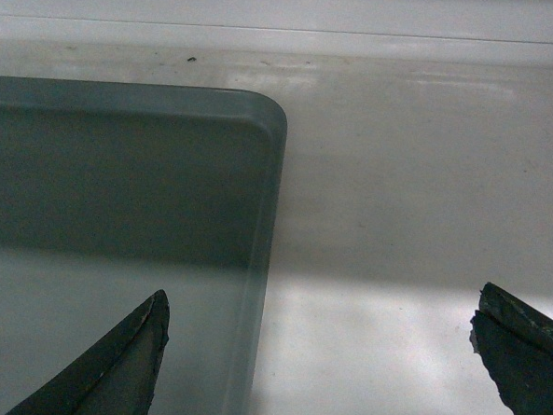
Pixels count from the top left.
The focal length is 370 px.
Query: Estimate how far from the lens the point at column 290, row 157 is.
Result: 22.5 centimeters
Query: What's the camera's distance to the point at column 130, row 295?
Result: 16.2 centimeters
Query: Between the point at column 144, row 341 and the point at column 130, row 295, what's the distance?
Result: 8.6 centimeters
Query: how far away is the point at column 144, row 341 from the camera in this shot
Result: 8.3 centimeters
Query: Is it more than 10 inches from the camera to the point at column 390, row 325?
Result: Nope
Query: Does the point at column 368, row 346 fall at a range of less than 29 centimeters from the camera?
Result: Yep
